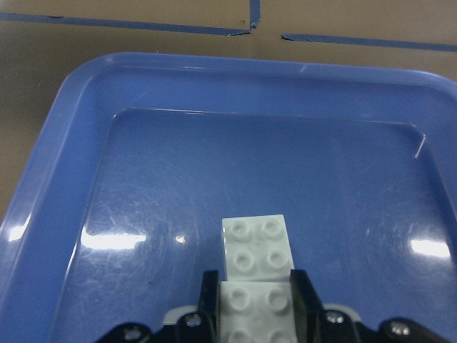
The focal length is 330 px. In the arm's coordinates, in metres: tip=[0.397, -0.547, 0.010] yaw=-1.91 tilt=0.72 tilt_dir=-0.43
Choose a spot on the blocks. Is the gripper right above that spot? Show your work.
Blocks: at (256, 246)
Spot straight below the gripper: (255, 293)
Error right in the picture ≈ -0.001 m
Error up in the picture ≈ 0.017 m
Picture right, in the arm's axes = (cos(yaw), sin(yaw)) = (cos(-1.91), sin(-1.91)) = (-0.333, -0.943)
Picture up, in the arm's axes = (-sin(yaw), cos(yaw)) = (0.943, -0.333)
Move = error right · picture right + error up · picture up = -0.001 · (-0.333, -0.943) + 0.017 · (0.943, -0.333) = (0.016, -0.005) m
Target = tip + move = (0.397, -0.547) + (0.016, -0.005) = (0.413, -0.552) m
Distance to move = √(0.016² + (-0.005)²) = 0.017 m
Lined up (within 0.02 m)? 0.017 < 0.02, so yes
